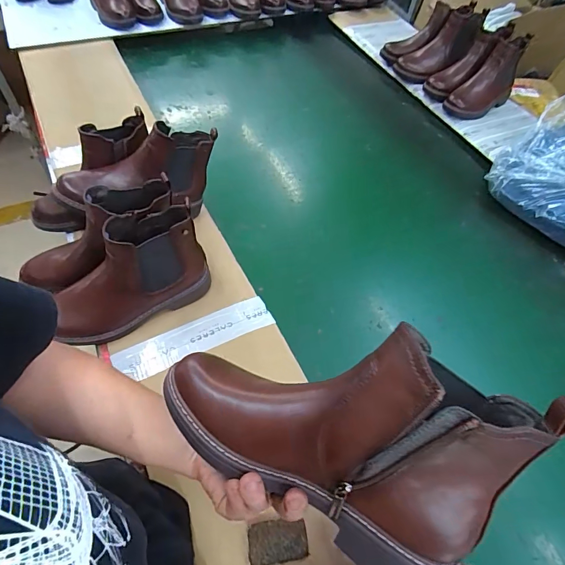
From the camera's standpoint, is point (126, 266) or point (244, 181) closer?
point (126, 266)

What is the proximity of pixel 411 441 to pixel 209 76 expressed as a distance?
1.125 meters

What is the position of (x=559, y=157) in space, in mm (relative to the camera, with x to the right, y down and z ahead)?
(597, -270, 818)

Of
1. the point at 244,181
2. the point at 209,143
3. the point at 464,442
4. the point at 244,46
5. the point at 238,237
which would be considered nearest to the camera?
the point at 464,442

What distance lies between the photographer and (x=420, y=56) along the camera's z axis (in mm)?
1095

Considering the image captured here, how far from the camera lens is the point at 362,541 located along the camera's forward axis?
276 mm

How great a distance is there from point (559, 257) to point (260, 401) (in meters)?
0.814

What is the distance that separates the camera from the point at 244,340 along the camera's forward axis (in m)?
0.611

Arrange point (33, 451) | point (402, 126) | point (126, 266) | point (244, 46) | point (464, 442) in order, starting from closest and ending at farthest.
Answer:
point (33, 451) < point (464, 442) < point (126, 266) < point (402, 126) < point (244, 46)

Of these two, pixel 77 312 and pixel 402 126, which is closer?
pixel 77 312

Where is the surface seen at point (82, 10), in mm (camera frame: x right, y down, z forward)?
(-633, -862, 1201)

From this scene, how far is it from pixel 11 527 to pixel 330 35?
1469 mm

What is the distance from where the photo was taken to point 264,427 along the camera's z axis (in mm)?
292

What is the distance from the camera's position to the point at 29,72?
1012 mm

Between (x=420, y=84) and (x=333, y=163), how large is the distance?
15.65 inches

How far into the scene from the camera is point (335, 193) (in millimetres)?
897

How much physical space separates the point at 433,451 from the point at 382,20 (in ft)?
4.894

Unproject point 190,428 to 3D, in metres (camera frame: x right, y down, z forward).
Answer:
(-0.074, 0.117, 0.305)

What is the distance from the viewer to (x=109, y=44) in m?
1.059

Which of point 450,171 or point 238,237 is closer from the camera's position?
point 238,237

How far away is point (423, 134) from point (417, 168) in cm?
12.9

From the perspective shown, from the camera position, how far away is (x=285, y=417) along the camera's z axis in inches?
11.43

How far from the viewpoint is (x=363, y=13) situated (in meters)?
1.291
